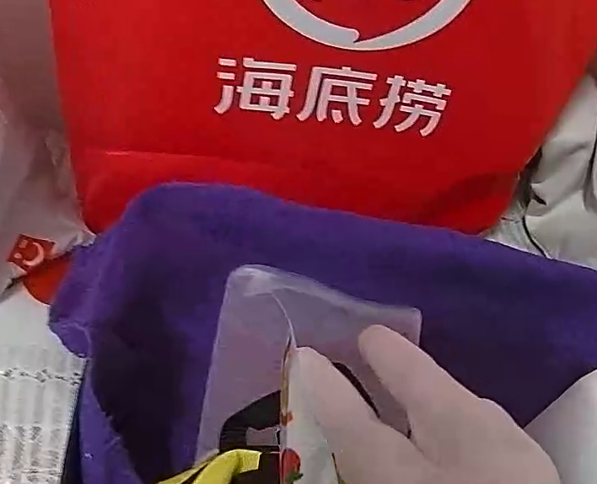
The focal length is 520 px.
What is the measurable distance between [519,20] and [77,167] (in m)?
0.204

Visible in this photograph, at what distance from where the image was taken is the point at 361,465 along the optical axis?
0.416 ft

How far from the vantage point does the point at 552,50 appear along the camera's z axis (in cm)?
19.7

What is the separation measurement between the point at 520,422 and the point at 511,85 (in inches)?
6.08

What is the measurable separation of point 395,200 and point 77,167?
15.4 cm

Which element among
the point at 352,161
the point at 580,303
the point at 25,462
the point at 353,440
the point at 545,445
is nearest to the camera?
the point at 353,440

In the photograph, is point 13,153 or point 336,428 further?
point 13,153

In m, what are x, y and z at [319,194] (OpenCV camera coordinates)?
(0.010, -0.023, 0.248)

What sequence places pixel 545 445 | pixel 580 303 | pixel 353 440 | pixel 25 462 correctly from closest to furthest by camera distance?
1. pixel 353 440
2. pixel 25 462
3. pixel 545 445
4. pixel 580 303

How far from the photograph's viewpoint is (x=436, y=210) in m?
0.263

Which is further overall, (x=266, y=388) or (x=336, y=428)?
(x=266, y=388)

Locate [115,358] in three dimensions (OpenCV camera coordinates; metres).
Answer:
(-0.062, 0.038, 0.163)

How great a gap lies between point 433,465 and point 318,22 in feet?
0.515

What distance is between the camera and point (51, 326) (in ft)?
0.553

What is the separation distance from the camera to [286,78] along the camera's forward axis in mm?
201

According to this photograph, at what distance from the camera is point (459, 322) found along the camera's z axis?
0.246 m

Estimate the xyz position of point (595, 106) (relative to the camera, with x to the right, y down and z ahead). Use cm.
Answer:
(17.2, -8.7, 26.3)

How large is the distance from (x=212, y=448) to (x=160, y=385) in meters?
0.032

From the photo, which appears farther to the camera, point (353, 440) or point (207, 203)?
point (207, 203)

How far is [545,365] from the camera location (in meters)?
0.242

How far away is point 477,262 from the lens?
9.77 inches

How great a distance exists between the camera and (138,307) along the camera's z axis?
0.197m

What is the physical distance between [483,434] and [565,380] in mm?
138
